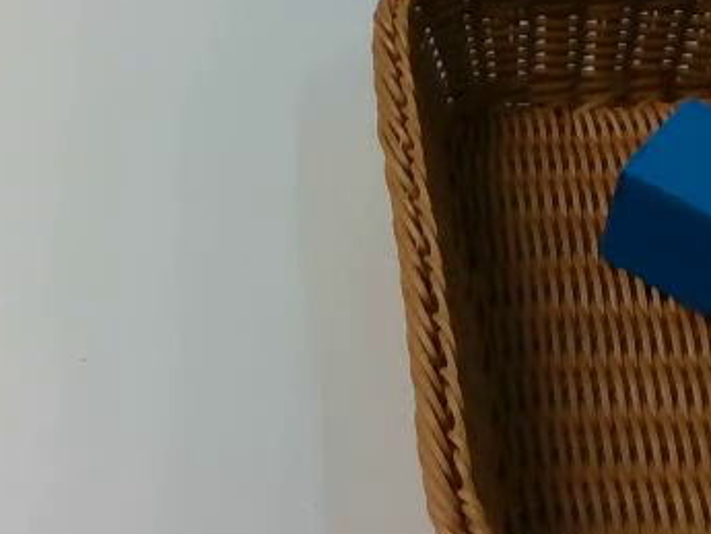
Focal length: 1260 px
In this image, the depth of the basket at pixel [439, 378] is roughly 16.5 inches.
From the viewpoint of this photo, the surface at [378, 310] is 20.4 inches away.
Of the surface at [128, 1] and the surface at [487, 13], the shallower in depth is the surface at [487, 13].
